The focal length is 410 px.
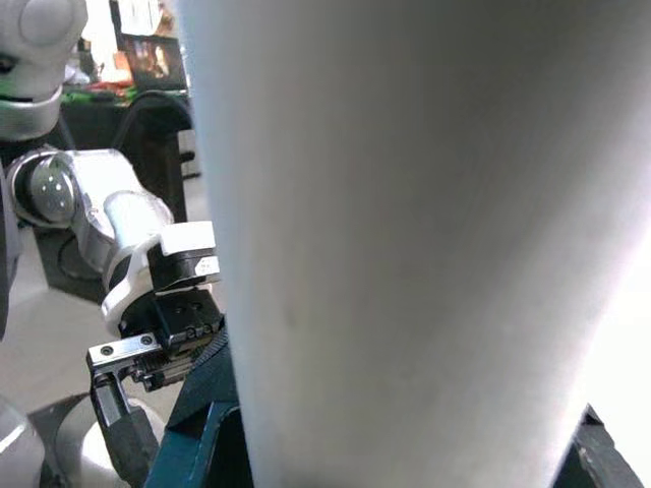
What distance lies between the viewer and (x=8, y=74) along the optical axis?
272 mm

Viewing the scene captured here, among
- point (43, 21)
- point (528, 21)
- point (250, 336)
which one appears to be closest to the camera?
point (528, 21)

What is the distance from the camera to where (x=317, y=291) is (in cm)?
5.1

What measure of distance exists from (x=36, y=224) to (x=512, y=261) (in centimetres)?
38.3

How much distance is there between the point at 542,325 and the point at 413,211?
0.073 ft

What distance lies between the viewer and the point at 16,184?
313 millimetres

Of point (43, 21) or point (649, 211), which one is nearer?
point (649, 211)

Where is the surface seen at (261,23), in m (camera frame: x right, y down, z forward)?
(-0.007, -0.023, 0.043)

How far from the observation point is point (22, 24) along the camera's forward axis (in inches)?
9.69

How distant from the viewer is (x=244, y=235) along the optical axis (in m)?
0.054

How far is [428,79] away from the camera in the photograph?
41 millimetres

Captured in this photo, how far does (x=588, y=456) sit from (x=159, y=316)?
0.213 metres

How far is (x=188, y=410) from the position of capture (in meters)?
0.067

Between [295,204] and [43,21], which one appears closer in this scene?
[295,204]

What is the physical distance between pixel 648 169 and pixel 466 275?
0.89 inches

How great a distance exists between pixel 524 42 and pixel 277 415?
5.7 cm

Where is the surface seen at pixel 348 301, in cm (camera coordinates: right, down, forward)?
(0.3, 0.7, 5.0)

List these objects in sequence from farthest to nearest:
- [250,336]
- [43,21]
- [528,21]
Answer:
[43,21], [250,336], [528,21]

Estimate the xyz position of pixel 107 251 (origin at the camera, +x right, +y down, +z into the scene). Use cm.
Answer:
(-14.9, 0.8, 27.9)

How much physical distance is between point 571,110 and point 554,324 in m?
0.026

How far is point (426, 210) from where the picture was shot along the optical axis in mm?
45

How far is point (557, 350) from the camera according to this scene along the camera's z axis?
0.053m
